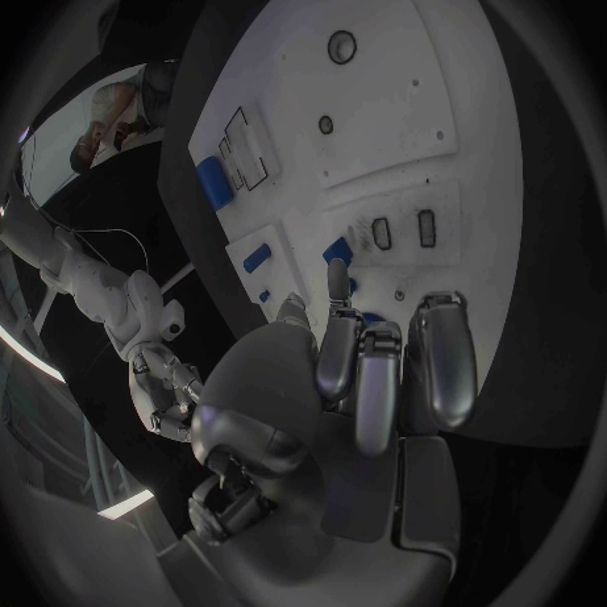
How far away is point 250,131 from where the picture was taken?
0.476ft

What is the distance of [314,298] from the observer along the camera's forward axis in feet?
0.847

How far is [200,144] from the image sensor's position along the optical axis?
0.731 ft

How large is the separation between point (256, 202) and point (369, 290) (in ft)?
0.554

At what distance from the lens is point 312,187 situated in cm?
16.5

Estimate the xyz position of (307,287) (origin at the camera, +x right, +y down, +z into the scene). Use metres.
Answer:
(0.006, -0.018, 0.255)

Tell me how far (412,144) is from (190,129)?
351 mm

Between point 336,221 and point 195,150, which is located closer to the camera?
point 336,221

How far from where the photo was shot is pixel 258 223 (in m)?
0.242

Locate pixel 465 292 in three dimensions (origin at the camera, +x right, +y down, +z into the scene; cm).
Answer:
(13.9, -0.8, 11.8)

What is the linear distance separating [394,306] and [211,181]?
0.267 metres

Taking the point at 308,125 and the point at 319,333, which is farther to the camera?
the point at 319,333

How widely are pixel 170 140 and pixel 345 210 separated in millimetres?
432

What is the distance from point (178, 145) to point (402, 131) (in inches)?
16.54

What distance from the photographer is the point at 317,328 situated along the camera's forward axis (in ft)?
0.957

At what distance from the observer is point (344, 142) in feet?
0.383

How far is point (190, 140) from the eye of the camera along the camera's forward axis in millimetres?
239

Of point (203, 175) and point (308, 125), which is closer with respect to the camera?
point (308, 125)

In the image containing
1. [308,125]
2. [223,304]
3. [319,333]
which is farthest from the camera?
[223,304]

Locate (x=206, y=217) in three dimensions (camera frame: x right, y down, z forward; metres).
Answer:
(-0.217, -0.153, 0.353)

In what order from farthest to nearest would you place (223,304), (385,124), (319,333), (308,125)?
1. (223,304)
2. (319,333)
3. (308,125)
4. (385,124)

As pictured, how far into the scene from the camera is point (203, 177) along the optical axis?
8.17 inches

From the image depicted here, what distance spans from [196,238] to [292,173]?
40.8 centimetres
